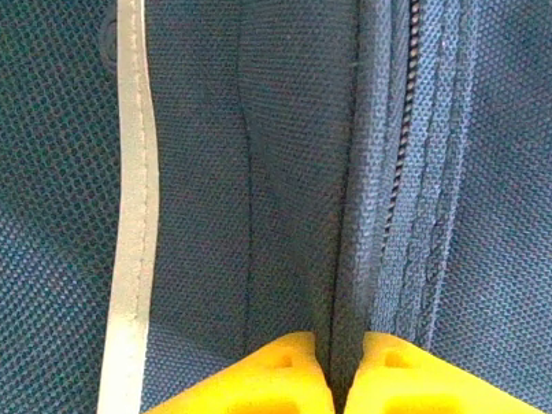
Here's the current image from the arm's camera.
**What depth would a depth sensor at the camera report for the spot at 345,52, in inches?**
~3.1 inches

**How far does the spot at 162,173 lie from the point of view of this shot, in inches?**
~4.3 inches

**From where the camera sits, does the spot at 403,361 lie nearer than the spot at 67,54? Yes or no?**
Yes

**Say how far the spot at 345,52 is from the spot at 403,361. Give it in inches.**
~1.8 inches

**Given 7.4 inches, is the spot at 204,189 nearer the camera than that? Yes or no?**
Yes

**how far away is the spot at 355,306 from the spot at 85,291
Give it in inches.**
~2.4 inches

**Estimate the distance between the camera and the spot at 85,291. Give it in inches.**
~4.5 inches

